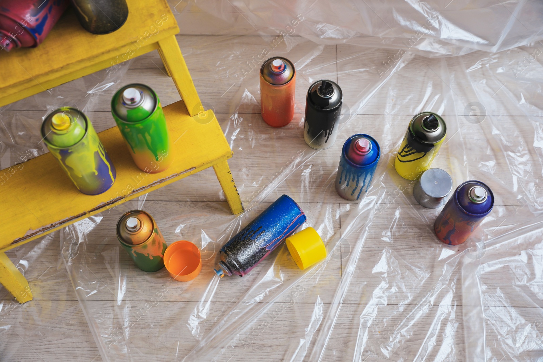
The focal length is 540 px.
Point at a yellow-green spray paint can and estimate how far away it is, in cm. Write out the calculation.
Position in the image: (78, 150)
Opposite edges: (53, 111), (105, 190)
Apparent size = sqrt((105 - 53)^2 + (190 - 111)^2) = 95 px
Actual size ≈ 13.4 cm
Depth = focal length * actual size / apparent size = 540 * 13.4 / 95 = 76.2 cm
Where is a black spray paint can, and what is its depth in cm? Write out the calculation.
Position in the image: (322, 114)
Opposite edges: (317, 149), (327, 80)
Apparent size = sqrt((327 - 317)^2 + (149 - 80)^2) = 70 px
Actual size ≈ 12.6 cm
Depth = focal length * actual size / apparent size = 540 * 12.6 / 70 = 97.2 cm
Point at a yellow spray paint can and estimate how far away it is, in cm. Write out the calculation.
Position in the image: (420, 145)
Opposite edges: (404, 178), (435, 113)
Apparent size = sqrt((435 - 404)^2 + (178 - 113)^2) = 72 px
Actual size ≈ 12.6 cm
Depth = focal length * actual size / apparent size = 540 * 12.6 / 72 = 94.5 cm
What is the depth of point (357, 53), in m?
1.166
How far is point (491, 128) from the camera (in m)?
1.082
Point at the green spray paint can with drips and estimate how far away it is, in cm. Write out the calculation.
Position in the image: (143, 127)
Opposite edges: (127, 86), (160, 171)
Apparent size = sqrt((160 - 127)^2 + (171 - 86)^2) = 91 px
Actual size ≈ 13.2 cm
Depth = focal length * actual size / apparent size = 540 * 13.2 / 91 = 78.3 cm
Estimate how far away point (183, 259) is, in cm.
99.3
